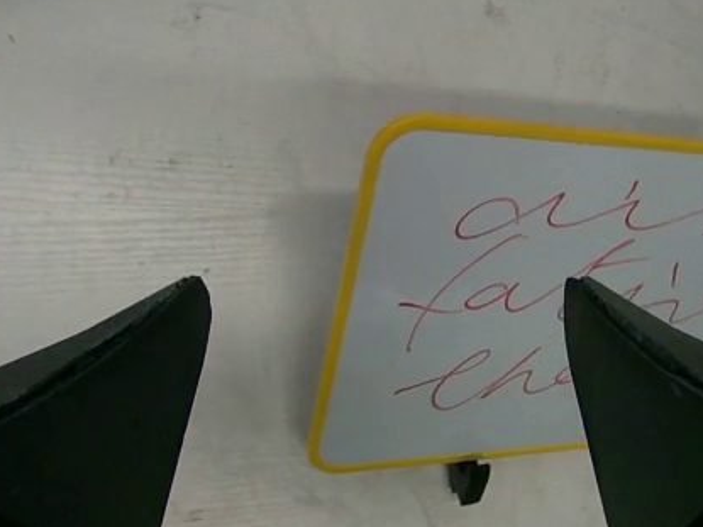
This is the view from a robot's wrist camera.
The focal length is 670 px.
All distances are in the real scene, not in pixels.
Please estimate how far pixel (256, 446) lies from pixel (12, 310). 145 millimeters
how far is it pixel (402, 243) to pixel (532, 502) 233 millimeters
Tell me the distance from the viewpoint to pixel (254, 346). 384 millimeters
For this image, is pixel (46, 224) less than 300 millimeters away from the camera? no
Distance of pixel (390, 244) from the lens? 285 millimeters
How far back from the lens is pixel (12, 310)? 353 millimeters
